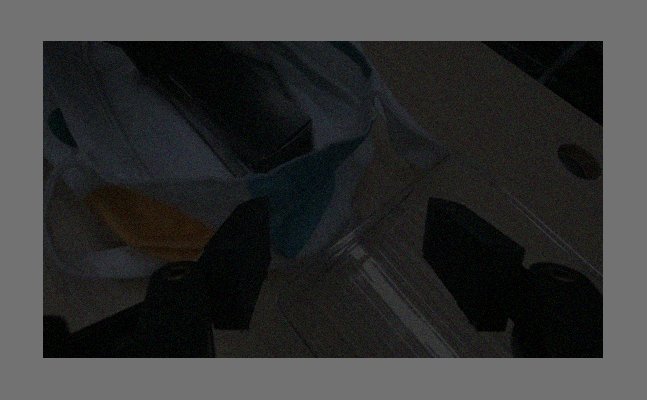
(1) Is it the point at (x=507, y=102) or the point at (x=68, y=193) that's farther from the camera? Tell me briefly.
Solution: The point at (x=507, y=102) is more distant.
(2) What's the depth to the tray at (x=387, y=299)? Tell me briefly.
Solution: 218mm or so.
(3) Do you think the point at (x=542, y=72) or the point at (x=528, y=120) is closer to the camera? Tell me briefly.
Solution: That would be the point at (x=528, y=120).
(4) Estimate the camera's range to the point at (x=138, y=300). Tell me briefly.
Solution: It's about 194mm away.
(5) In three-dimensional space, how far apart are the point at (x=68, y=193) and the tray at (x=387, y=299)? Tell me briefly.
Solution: About 258mm.
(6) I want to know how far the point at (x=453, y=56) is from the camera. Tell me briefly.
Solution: Its depth is about 381mm.
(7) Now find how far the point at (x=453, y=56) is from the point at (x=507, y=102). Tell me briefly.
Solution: Approximately 94mm.
